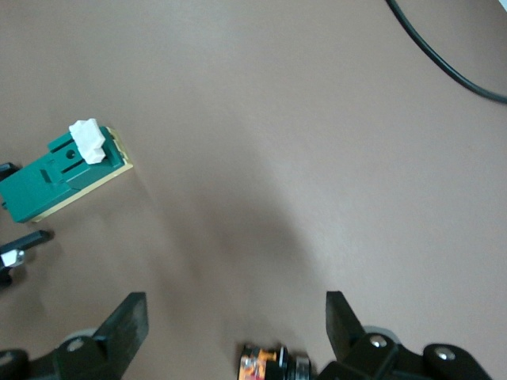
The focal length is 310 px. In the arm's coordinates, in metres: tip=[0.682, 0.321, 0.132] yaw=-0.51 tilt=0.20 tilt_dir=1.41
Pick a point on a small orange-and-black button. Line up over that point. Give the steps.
Small orange-and-black button: pixel (273, 365)
Going straight down, the gripper lands at: (253, 261)
Offset right in the image ≈ 0.019 m
Offset up in the image ≈ -0.087 m
Image right, in the arm's axes = (cos(yaw), sin(yaw)) = (cos(-0.51), sin(-0.51)) = (0.873, -0.488)
Image up, in the arm's axes = (-sin(yaw), cos(yaw)) = (0.488, 0.873)
Move = offset right × image right + offset up × image up = 0.019 × (0.873, -0.488) + (-0.087) × (0.488, 0.873) = (-0.026, -0.085) m
Target = tip + move = (0.682, 0.321) + (-0.026, -0.085) = (0.656, 0.236) m
Distance to move = √((-0.026)² + (-0.085)²) = 0.089 m
Lined up to begin with (within 0.02 m)? 0.089 ≥ 0.02, so no
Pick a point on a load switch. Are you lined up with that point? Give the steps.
Load switch: pixel (59, 178)
Going straight down, the gripper lands at: (253, 261)
Offset right in the image ≈ -0.183 m
Offset up in the image ≈ 0.084 m
Image right, in the arm's axes = (cos(yaw), sin(yaw)) = (cos(-0.51), sin(-0.51)) = (0.873, -0.488)
Image up, in the arm's axes = (-sin(yaw), cos(yaw)) = (0.488, 0.873)
Move = offset right × image right + offset up × image up = -0.183 × (0.873, -0.488) + 0.084 × (0.488, 0.873) = (-0.119, 0.163) m
Target = tip + move = (0.682, 0.321) + (-0.119, 0.163) = (0.563, 0.484) m
Distance to move = √((-0.119)² + 0.163²) = 0.202 m
Lined up (within 0.02 m)? 0.202 ≥ 0.02, so no
